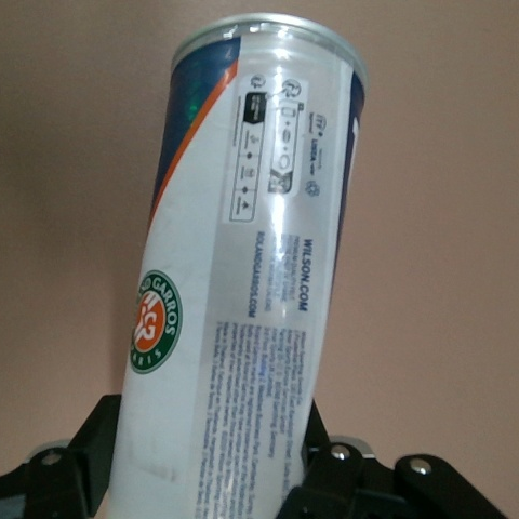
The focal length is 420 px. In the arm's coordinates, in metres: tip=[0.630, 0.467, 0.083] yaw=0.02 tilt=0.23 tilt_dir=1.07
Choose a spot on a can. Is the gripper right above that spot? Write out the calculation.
Can: at (265, 107)
Where the gripper would land: (207, 413)
Offset right in the picture ≈ 0.016 m
Offset up in the picture ≈ 0.103 m
Picture right, in the arm's axes = (cos(yaw), sin(yaw)) = (cos(0.02), sin(0.02)) = (1.000, 0.020)
Picture up, in the arm's axes = (-sin(yaw), cos(yaw)) = (-0.020, 1.000)
Move = offset right × picture right + offset up × picture up = 0.016 × (1.000, 0.020) + 0.103 × (-0.020, 1.000) = (0.014, 0.103) m
Goal = tip + move = (0.630, 0.467) + (0.014, 0.103) = (0.644, 0.570) m
Length of the move = √(0.014² + 0.103²) = 0.104 m
Lined up (within 0.02 m)? 0.104 ≥ 0.02, so no
